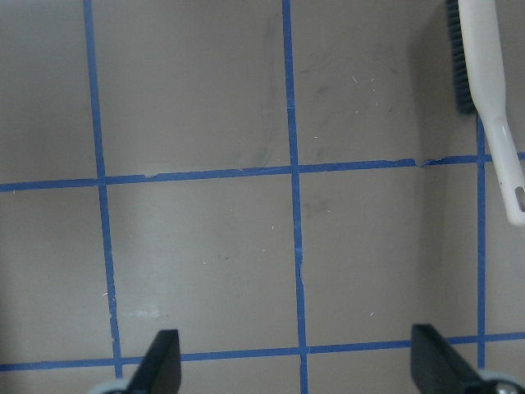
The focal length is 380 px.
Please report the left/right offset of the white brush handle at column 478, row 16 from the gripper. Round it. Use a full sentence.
For the fingers to line up with the white brush handle at column 478, row 16, the hand should shift 22 centimeters right.

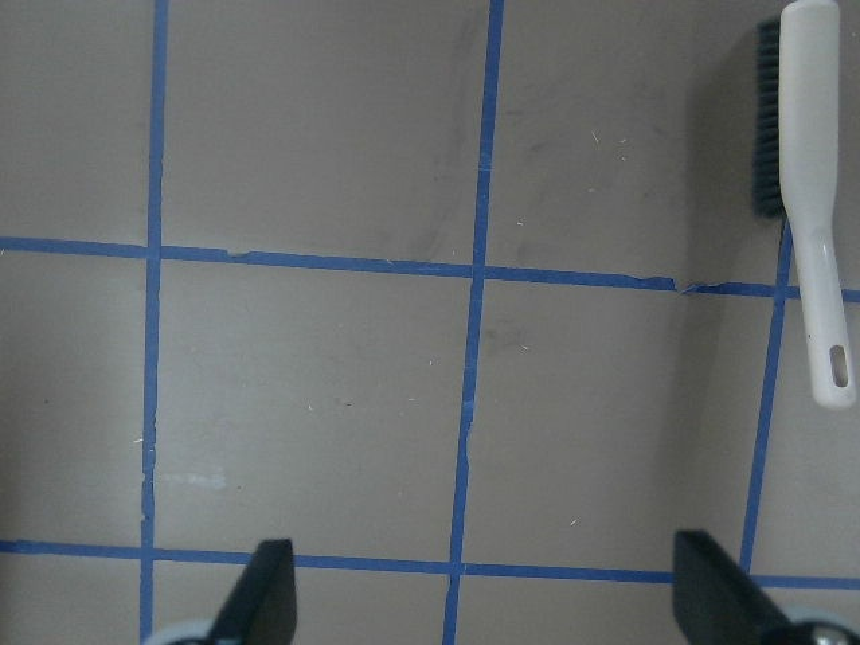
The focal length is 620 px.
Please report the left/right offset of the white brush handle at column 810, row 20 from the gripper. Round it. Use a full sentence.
For the fingers to line up with the white brush handle at column 810, row 20, the hand should shift 24 centimeters right.

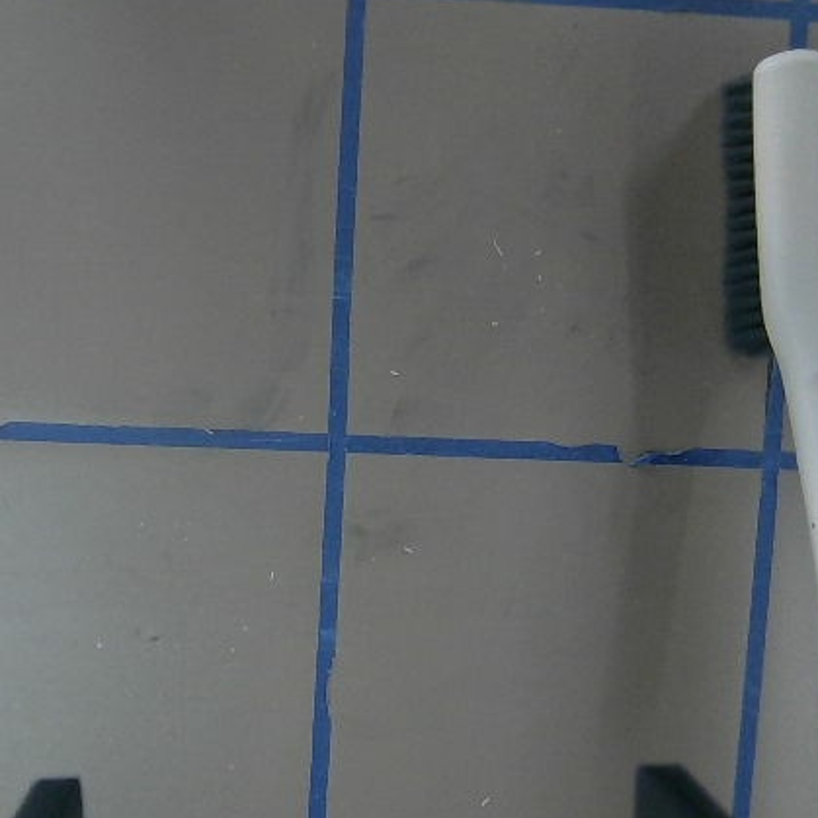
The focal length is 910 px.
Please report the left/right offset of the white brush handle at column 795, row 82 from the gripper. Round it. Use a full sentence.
For the fingers to line up with the white brush handle at column 795, row 82, the hand should shift 22 centimeters right.

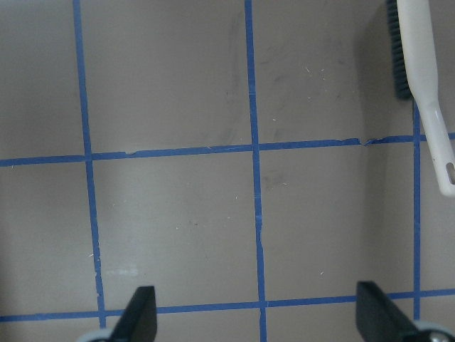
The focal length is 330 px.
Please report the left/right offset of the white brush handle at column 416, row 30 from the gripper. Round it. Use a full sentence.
For the fingers to line up with the white brush handle at column 416, row 30, the hand should shift 22 centimeters right.

